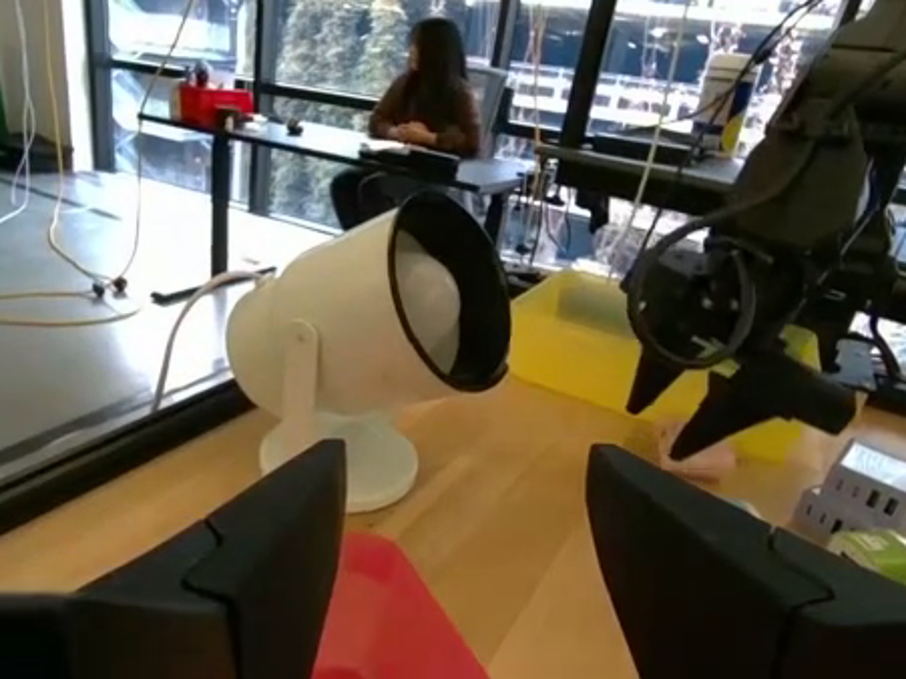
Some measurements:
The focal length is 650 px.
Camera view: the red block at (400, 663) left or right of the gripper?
Left

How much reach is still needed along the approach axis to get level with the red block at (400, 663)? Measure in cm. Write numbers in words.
Twelve centimetres

